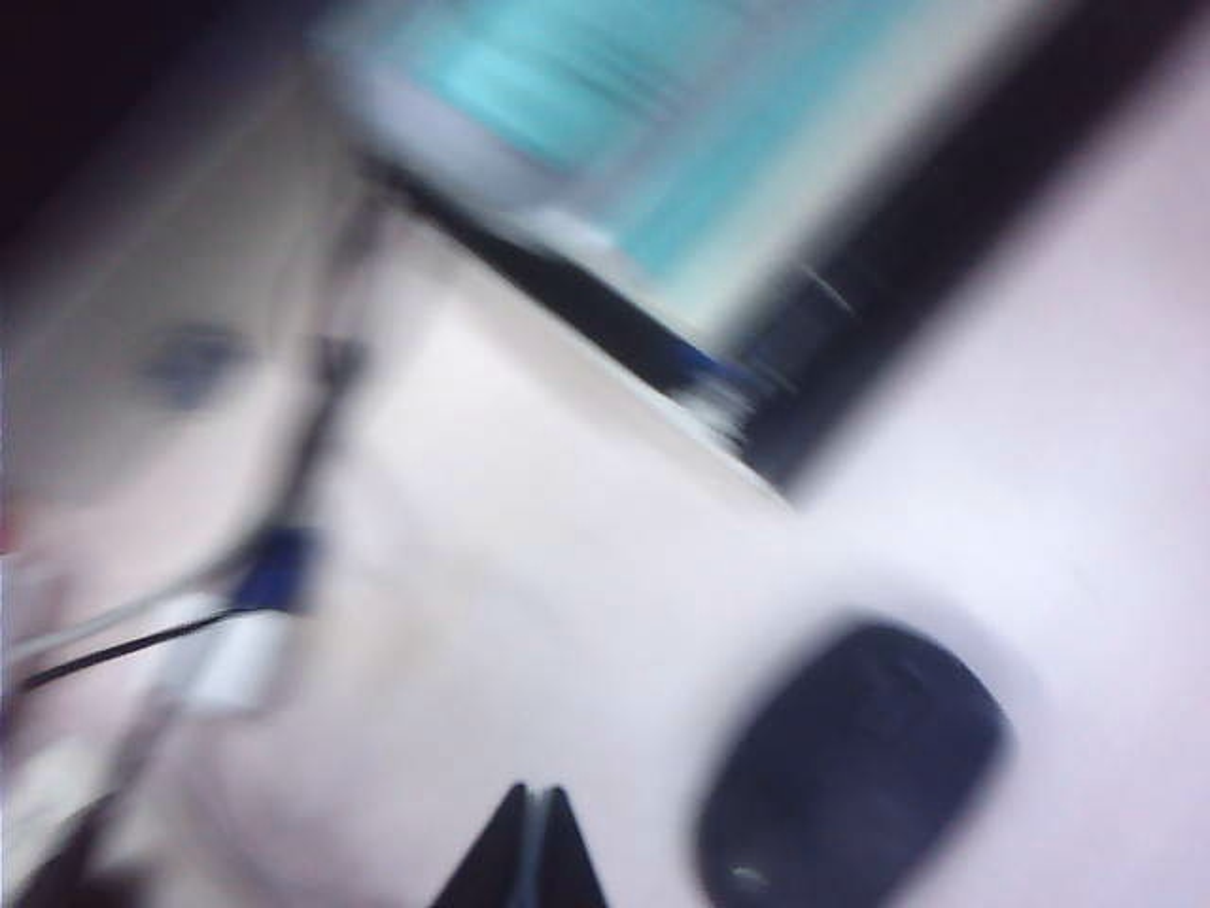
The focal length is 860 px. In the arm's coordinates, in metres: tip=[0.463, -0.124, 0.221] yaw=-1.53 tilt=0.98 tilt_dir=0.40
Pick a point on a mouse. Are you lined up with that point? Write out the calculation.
Mouse: pixel (853, 768)
Where the gripper would land if lowered straight down: (859, 811)
Gap right in the image ≈ -0.001 m
Gap up in the image ≈ 0.010 m
Image right, in the arm's axes = (cos(yaw), sin(yaw)) = (cos(-1.53), sin(-1.53)) = (0.041, -0.999)
Image up, in the arm's axes = (-sin(yaw), cos(yaw)) = (0.999, 0.041)
Move = gap right * image right + gap up * image up = -0.001 * (0.041, -0.999) + 0.010 * (0.999, 0.041) = (0.010, 0.001) m
Target = tip + move = (0.463, -0.124) + (0.010, 0.001) = (0.473, -0.123) m
Distance to move = sqrt(0.010^2 + 0.001^2) = 0.010 m
Lined up (within 0.02 m)? 0.010 < 0.02, so yes
